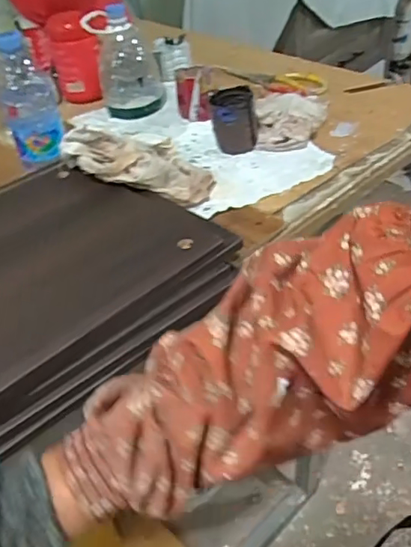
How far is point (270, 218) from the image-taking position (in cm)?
67.4

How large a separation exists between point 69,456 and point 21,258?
273 mm

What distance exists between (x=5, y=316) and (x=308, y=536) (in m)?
1.009

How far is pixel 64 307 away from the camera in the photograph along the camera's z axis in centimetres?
48.3

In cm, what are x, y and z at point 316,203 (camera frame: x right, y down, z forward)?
(14.4, -9.2, 70.2)

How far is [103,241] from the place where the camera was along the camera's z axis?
54.3 centimetres

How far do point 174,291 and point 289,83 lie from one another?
63.5 centimetres

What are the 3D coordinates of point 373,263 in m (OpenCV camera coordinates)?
(0.082, -0.005, 0.264)

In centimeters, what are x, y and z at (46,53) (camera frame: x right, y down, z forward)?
(-27.1, -37.6, 93.3)

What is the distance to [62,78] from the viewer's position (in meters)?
0.969

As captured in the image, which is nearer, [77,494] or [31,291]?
[77,494]

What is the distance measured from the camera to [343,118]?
0.887 meters

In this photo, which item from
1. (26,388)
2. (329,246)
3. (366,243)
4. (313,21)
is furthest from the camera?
(313,21)

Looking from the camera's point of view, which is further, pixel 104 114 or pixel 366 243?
pixel 104 114

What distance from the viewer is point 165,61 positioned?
0.988 meters

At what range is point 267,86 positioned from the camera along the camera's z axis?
1004 mm

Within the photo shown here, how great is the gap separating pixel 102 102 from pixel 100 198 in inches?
15.94

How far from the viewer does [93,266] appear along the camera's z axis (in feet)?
1.708

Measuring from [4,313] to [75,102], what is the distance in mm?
639

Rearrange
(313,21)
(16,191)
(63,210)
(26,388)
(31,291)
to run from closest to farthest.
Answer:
(26,388)
(31,291)
(63,210)
(16,191)
(313,21)

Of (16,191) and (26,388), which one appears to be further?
(16,191)

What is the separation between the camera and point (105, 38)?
34.81 inches

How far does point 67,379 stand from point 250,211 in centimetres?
33.6
